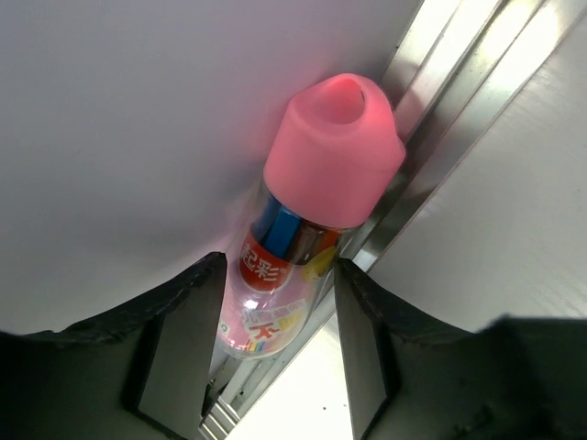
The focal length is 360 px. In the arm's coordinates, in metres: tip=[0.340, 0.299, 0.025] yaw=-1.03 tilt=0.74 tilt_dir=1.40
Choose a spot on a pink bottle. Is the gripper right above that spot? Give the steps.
Pink bottle: pixel (298, 238)
Spot straight below the gripper: (278, 263)
Offset right in the picture: about 0.015 m
Offset up in the picture: about 0.020 m
Picture right, in the arm's axes = (cos(yaw), sin(yaw)) = (cos(-1.03), sin(-1.03)) = (0.515, -0.857)
Picture up, in the arm's axes = (-sin(yaw), cos(yaw)) = (0.857, 0.515)
Move = offset right * picture right + offset up * picture up = 0.015 * (0.515, -0.857) + 0.020 * (0.857, 0.515) = (0.025, -0.003) m
New position = tip + move = (0.340, 0.299) + (0.025, -0.003) = (0.365, 0.296) m
Length of the move = sqrt(0.025^2 + (-0.003)^2) = 0.025 m
Lined up (within 0.02 m)? 0.025 >= 0.02, so no
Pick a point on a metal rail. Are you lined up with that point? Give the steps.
Metal rail: pixel (440, 120)
Spot straight below the gripper: (278, 263)
Offset right in the picture: about 0.050 m
Offset up in the picture: about 0.060 m
Picture right, in the arm's axes = (cos(yaw), sin(yaw)) = (cos(-1.03), sin(-1.03)) = (0.515, -0.857)
Picture up, in the arm's axes = (-sin(yaw), cos(yaw)) = (0.857, 0.515)
Move = offset right * picture right + offset up * picture up = 0.050 * (0.515, -0.857) + 0.060 * (0.857, 0.515) = (0.077, -0.012) m
New position = tip + move = (0.340, 0.299) + (0.077, -0.012) = (0.417, 0.287) m
Length of the move = sqrt(0.077^2 + (-0.012)^2) = 0.078 m
Lined up (within 0.02 m)? 0.078 >= 0.02, so no
